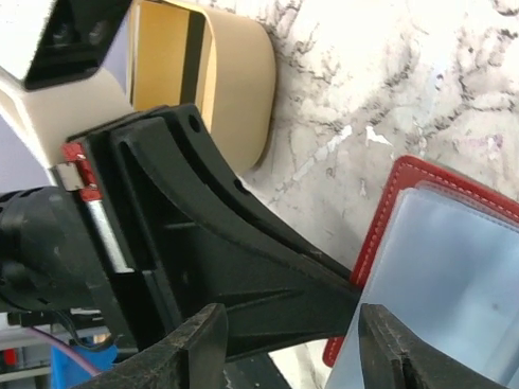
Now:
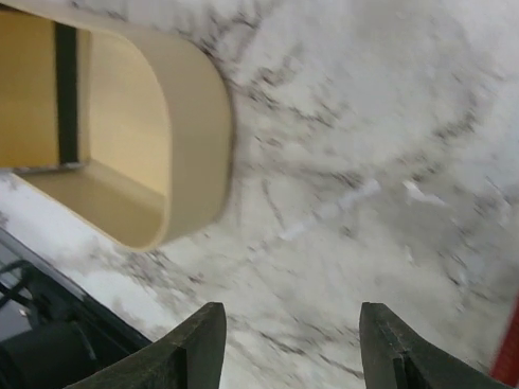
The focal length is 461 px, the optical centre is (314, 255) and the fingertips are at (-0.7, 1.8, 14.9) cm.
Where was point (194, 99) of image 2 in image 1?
[242, 58]
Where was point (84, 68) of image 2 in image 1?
[207, 48]
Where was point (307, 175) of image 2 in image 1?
[313, 125]
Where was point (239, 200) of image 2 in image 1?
[274, 149]
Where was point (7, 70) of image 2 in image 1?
[156, 45]
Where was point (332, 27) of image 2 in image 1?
[339, 5]
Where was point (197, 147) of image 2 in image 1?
[239, 95]
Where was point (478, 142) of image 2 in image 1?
[410, 88]
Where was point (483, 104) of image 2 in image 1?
[415, 56]
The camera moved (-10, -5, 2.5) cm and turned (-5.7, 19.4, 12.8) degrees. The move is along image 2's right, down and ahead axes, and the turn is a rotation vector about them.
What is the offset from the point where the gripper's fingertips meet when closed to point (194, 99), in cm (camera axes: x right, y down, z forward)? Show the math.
Match in image 1: (242, 58)
Lens distortion: small
With the camera's turn undone = (242, 58) rotated by (5.7, -19.4, -12.8) degrees = (-1, 12)
Shift in x = -1 - 194 = -195 px
Pixels from centre = -1 - 314 = -315 px
Depth = (focal length * move right - pixels from centre * move ahead) / shift = (461 * (-10) - (-315) * 2.5) / (-195) = (-4610 - (-787.5)) / (-195) = -3822.5 / (-195) = 19.6 cm
Right of the camera = (x - centre x) * depth / focal length = (194 - 314) * 19.6 / 461 = -5.1 cm
Down from the camera = (y - centre y) * depth / focal length = (99 - 255) * 19.6 / 461 = -6.6 cm
Offset = (right, down, depth) - fingertips = (-5.1, -6.6, 19.6) - (-0.7, 1.8, 14.9) = (-4.4, -8.4, 4.7) cm
Between the fingers? no
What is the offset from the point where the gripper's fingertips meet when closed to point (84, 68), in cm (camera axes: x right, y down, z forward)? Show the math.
Match in image 1: (207, 48)
Lens distortion: small
With the camera's turn undone = (207, 48) rotated by (5.7, -19.4, -12.8) degrees = (-54, 2)
Shift in x = -54 - 84 = -138 px
Pixels from centre = -54 - 314 = -368 px
Depth = (focal length * move right - pixels from centre * move ahead) / shift = (461 * (-10) - (-368) * 2.5) / (-138) = (-4610 - (-920)) / (-138) = -3690 / (-138) = 26.7 cm
Right of the camera ~ -13.5 cm
Down from the camera ~ -11.0 cm
Offset = (right, down, depth) - fingertips = (-13.5, -11.0, 26.7) - (-0.7, 1.8, 14.9) = (-12.8, -12.8, 11.8) cm
Between the fingers? no
